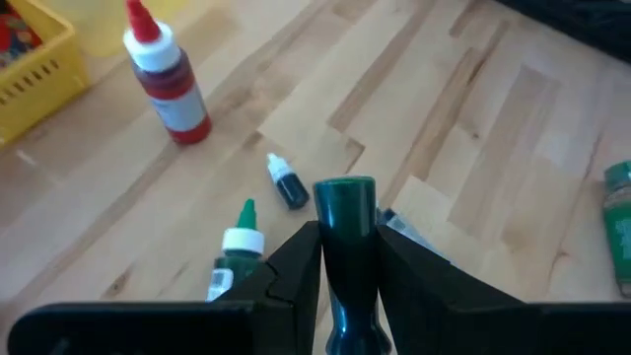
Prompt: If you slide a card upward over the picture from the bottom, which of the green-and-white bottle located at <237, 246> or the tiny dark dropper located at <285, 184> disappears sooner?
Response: the green-and-white bottle

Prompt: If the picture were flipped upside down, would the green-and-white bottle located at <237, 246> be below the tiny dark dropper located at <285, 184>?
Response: no

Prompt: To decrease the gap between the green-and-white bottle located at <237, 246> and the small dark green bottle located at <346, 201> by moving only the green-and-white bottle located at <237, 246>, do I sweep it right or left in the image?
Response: right

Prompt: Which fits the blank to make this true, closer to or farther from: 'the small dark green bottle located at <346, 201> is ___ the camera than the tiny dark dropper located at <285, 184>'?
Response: closer to

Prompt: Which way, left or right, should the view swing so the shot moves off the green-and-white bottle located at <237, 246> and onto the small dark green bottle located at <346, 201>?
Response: right

